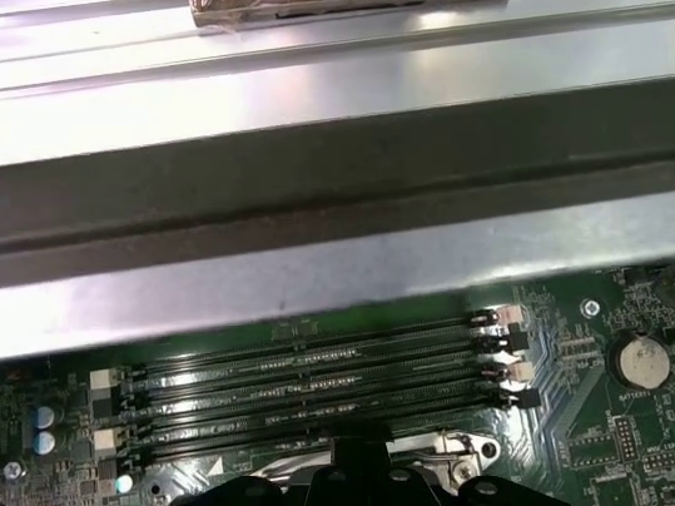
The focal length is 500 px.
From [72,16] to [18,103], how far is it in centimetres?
5.2

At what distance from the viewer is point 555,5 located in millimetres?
250

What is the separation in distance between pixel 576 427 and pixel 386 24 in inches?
8.01

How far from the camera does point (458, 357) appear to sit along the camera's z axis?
7.67 inches

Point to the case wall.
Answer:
(331, 183)

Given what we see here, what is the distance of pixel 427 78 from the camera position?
24.6 centimetres

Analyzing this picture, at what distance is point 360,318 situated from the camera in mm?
196

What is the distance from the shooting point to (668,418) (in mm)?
198

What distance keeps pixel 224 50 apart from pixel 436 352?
0.568 feet

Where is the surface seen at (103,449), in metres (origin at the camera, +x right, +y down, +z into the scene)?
(-0.081, 0.068, 0.169)

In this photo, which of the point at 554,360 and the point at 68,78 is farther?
the point at 68,78

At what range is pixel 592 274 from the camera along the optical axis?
0.674ft

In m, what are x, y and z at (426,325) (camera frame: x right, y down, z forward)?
(0.035, 0.029, 0.197)

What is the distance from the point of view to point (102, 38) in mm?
237

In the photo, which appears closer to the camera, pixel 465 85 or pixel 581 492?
pixel 581 492

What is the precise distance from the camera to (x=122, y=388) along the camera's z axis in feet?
0.585

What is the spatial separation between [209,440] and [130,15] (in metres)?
0.203
